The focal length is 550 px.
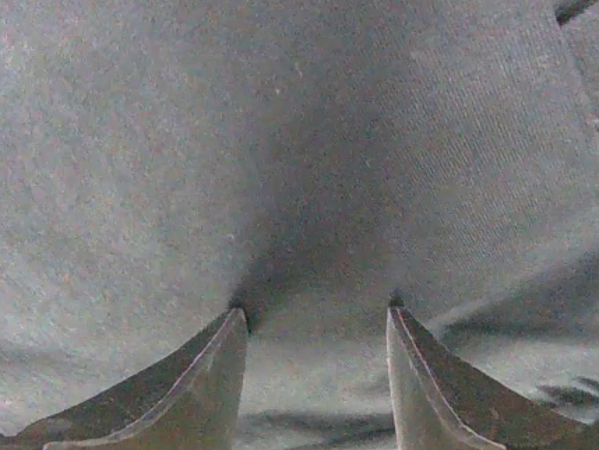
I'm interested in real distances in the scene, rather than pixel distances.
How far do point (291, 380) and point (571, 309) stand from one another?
83 millimetres

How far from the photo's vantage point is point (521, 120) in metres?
0.116

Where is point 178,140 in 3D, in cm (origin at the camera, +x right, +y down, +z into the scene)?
(-2.6, -1.8, 12.1)

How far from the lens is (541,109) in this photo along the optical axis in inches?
4.52

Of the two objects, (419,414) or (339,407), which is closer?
(419,414)

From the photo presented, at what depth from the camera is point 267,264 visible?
13.9 centimetres

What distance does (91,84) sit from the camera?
0.381 feet

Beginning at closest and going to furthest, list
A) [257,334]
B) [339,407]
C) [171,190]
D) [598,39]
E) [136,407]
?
[136,407], [598,39], [171,190], [257,334], [339,407]

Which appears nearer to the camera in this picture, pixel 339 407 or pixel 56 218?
pixel 56 218

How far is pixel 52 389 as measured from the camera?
0.169 meters

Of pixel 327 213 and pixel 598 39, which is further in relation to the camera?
pixel 327 213

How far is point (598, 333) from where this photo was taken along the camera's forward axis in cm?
14.5

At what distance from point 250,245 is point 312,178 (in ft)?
0.080

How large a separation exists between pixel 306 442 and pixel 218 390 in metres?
0.079

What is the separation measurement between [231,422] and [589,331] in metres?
0.099

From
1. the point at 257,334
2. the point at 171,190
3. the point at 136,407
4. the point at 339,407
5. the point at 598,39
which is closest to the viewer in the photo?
the point at 136,407

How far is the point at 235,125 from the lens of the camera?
0.388 ft

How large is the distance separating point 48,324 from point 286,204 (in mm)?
77

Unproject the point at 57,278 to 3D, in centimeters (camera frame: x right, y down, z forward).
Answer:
(-6.2, 1.4, 14.4)

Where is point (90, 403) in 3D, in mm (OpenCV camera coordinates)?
(-33, 28, 87)

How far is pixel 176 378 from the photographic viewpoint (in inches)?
3.81

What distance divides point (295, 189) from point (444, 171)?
0.111ft

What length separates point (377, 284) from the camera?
14.1cm
